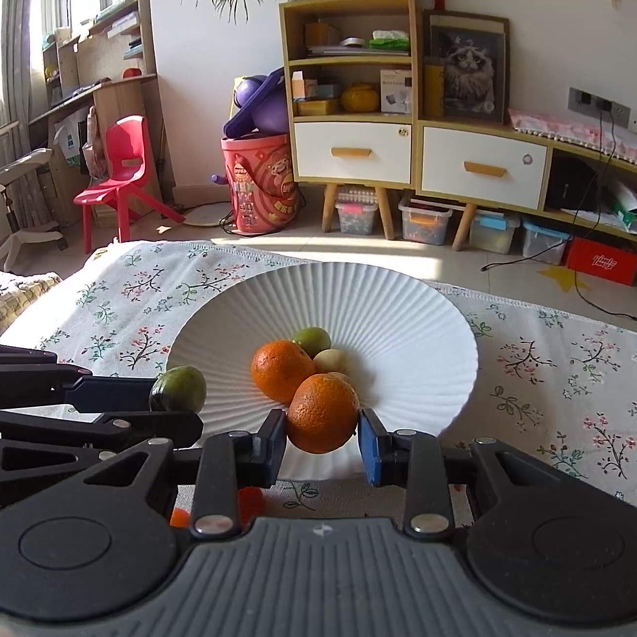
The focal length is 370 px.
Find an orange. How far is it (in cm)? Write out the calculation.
Pixel: (322, 411)
Opposite edges: (317, 453), (328, 374)
Apparent size = √((328 − 317)² + (453 − 374)²) = 80 px
Real size ≈ 3.1 cm
Distance = focal length × real size ÷ apparent size = 370 × 3.1 ÷ 80 = 14.3 cm
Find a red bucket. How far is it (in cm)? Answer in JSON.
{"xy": [263, 185], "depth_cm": 115.2}
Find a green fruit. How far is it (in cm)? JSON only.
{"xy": [178, 389], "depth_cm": 16.6}
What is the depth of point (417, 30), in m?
0.702
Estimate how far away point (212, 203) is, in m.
1.526
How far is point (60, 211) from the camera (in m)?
1.561
